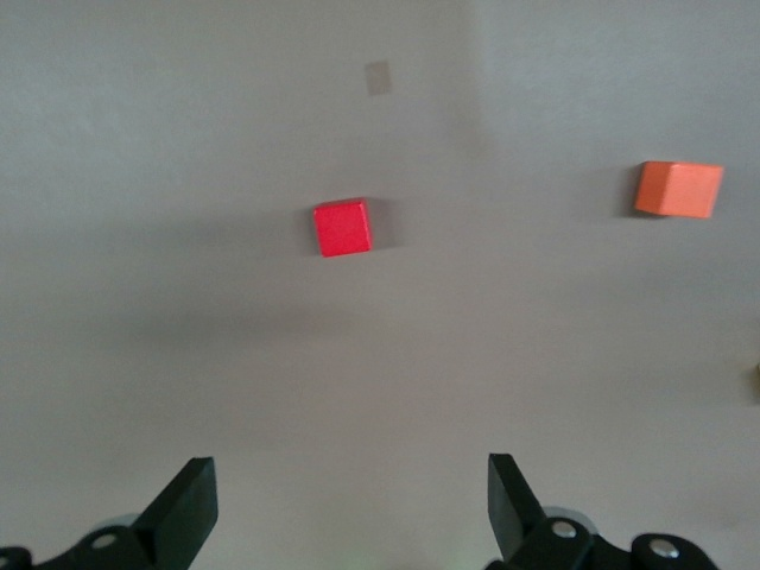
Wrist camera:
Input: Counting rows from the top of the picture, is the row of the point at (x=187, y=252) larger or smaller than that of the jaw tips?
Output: The row number is smaller for the point at (x=187, y=252).
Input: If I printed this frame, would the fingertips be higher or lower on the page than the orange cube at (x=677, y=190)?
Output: In the frame, the fingertips appear lower than the orange cube at (x=677, y=190).
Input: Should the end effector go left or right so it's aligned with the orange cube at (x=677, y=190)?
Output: For the orange cube at (x=677, y=190), it's right.
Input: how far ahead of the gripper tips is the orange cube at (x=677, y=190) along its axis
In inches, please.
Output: The orange cube at (x=677, y=190): 11.1 inches.
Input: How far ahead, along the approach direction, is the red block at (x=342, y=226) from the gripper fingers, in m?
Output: Approximately 0.292 meters.
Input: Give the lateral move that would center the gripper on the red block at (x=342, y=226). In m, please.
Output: Probably 0.030 meters left.
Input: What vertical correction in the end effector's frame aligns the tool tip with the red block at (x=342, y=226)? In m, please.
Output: Move the gripper 0.099 meters up.
